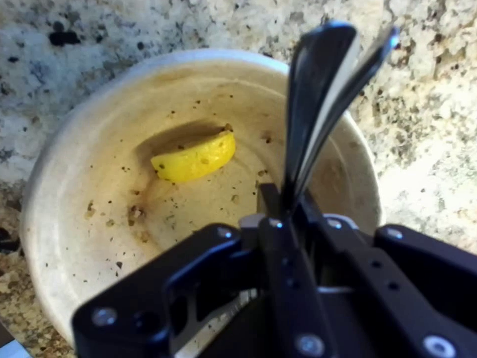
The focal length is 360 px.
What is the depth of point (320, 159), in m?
0.236
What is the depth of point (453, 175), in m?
0.300
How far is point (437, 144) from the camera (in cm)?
29.1
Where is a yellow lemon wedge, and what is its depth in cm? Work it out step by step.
Pixel: (197, 157)
Opposite edges: (157, 175), (235, 141)
Apparent size = √((235 - 157)² + (175 - 141)²) = 85 px
Physical size ≈ 5.6 cm
Depth = focal length × physical size / apparent size = 360 × 5.6 / 85 = 23.7 cm
